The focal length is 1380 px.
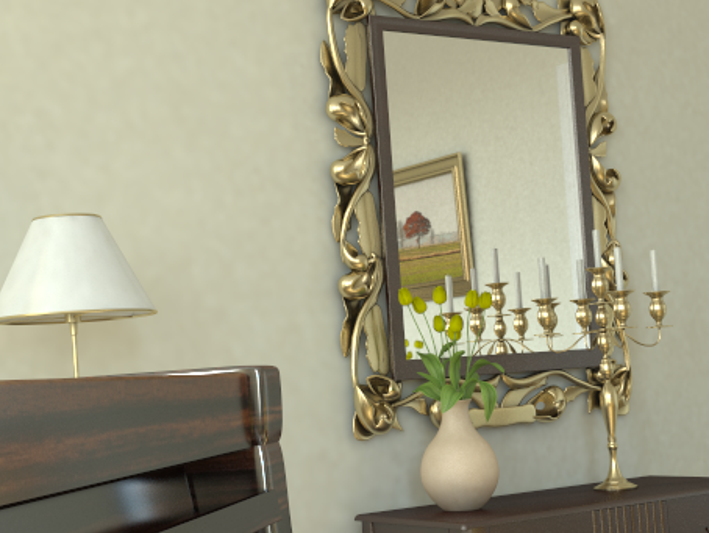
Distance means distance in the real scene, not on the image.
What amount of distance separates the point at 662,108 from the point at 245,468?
404cm

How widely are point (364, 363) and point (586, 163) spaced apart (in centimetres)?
104

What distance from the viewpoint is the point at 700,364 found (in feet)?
15.4

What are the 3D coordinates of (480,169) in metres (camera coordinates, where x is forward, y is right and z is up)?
(4.17, 0.37, 0.29)

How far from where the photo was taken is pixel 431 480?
144 inches

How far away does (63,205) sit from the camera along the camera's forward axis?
3454 mm

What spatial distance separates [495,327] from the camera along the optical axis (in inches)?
163

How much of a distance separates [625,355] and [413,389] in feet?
2.70

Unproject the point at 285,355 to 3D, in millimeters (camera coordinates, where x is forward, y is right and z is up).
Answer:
(3772, -190, -244)

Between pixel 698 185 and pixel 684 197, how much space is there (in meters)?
0.09

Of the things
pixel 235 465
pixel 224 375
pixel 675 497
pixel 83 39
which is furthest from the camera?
pixel 675 497

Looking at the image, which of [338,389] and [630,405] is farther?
[630,405]

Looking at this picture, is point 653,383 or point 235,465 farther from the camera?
point 653,383

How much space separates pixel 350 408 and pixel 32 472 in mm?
3347

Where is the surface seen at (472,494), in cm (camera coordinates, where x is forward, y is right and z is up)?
(363, 31, -60)

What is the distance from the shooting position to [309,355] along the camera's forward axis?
382cm

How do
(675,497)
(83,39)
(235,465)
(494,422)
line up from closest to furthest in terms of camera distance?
(235,465)
(83,39)
(675,497)
(494,422)

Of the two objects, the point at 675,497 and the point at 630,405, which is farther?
the point at 630,405

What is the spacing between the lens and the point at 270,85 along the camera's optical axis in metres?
3.84

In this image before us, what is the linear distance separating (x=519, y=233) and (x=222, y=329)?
1.05 meters

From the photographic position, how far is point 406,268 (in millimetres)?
3976

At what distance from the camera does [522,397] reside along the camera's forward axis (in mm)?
4197

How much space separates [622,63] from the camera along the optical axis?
4.63 meters
